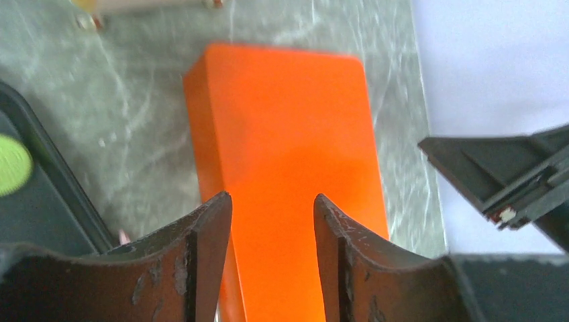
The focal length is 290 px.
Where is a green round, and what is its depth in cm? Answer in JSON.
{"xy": [17, 164], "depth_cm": 21.0}
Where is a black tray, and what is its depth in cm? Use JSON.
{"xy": [50, 218], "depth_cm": 22.5}
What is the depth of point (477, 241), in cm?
56.3
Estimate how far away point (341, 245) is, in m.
0.081
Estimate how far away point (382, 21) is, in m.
0.491
